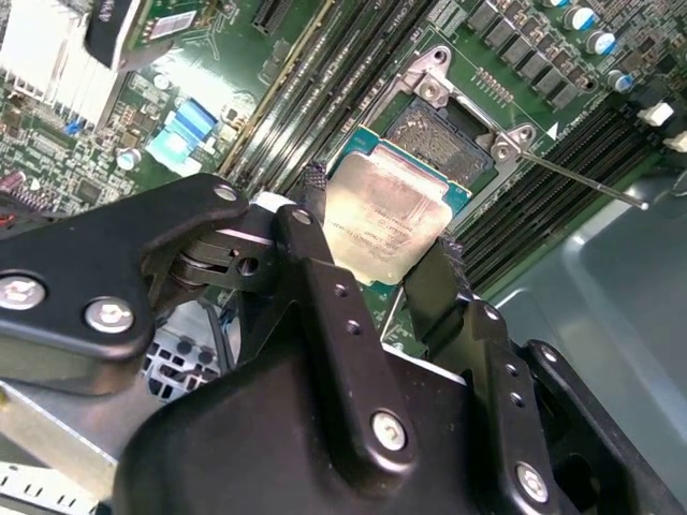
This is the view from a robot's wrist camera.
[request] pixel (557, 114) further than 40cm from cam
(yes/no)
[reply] No
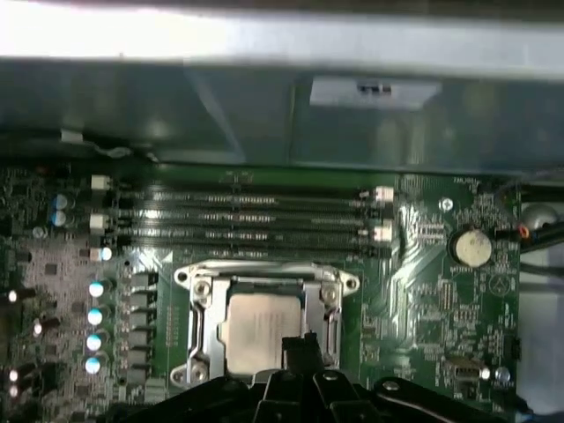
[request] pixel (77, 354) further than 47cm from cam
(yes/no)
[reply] No
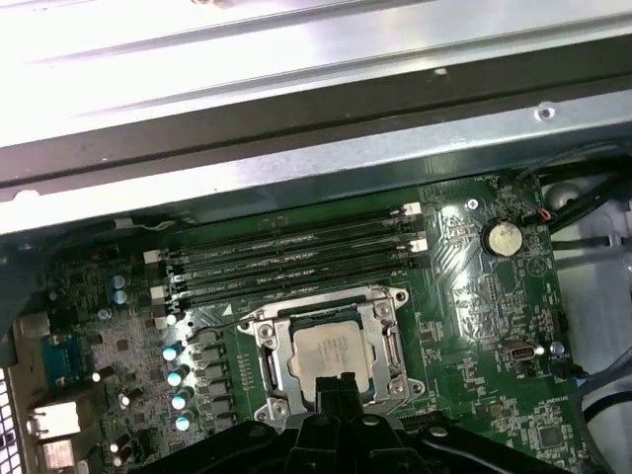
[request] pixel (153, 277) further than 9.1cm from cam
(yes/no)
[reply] Yes
